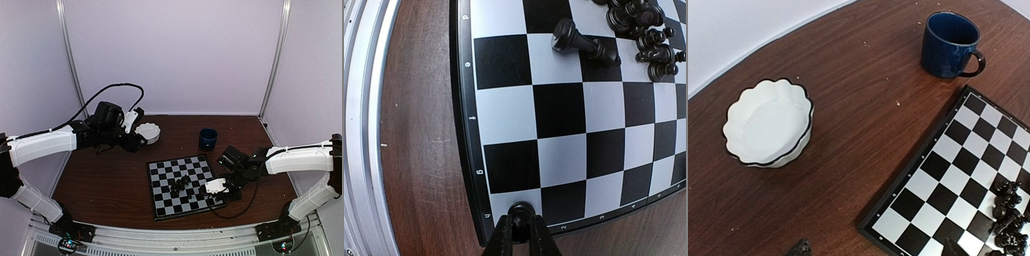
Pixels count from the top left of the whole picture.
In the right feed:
sideways and vertical correction to aim the gripper at the dark blue mug located at <948, 44>, in cm?
=> right: 10.4; up: 7.7
Check the distance from my fingertips to the white scalloped bowl located at <767, 123>. Answer in cm. Number only.
=> 29.2
40 cm forward along the gripper axis — would that still leave it short of the dark blue mug located at <948, 44>? Reply YES or NO.
=> NO
